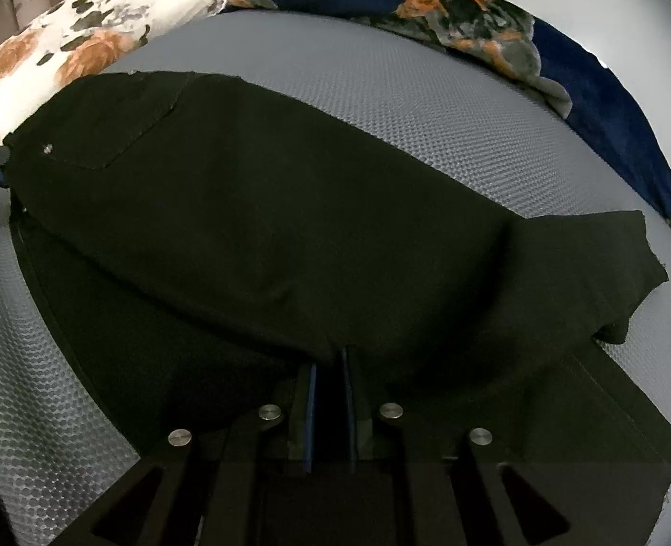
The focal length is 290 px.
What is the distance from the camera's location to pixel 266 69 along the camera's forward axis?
0.25m

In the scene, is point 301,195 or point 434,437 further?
point 301,195

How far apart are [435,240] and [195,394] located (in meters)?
0.12

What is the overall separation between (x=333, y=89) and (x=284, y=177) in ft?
0.49

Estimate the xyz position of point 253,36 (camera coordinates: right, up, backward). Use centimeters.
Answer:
(-11.5, 34.3, -30.9)

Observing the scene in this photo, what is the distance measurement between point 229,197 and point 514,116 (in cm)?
31.3

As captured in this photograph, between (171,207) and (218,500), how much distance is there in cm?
13.4

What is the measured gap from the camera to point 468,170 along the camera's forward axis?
19.5cm

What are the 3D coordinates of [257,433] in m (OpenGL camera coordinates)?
(-0.020, -0.042, -0.066)

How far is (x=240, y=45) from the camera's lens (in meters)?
0.29

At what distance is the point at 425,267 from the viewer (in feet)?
0.42

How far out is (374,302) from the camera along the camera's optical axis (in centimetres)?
12.0

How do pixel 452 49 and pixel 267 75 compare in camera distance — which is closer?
pixel 267 75

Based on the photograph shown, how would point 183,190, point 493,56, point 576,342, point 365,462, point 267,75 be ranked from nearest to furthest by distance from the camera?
point 365,462, point 576,342, point 183,190, point 267,75, point 493,56

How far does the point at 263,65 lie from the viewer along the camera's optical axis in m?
0.26

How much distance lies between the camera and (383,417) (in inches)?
2.88

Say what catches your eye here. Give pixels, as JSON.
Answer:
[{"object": "grey mesh mattress", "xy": [425, 113]}, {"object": "floral pillow", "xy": [69, 36]}, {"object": "blue patterned blanket", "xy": [568, 50]}]

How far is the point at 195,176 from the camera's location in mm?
141
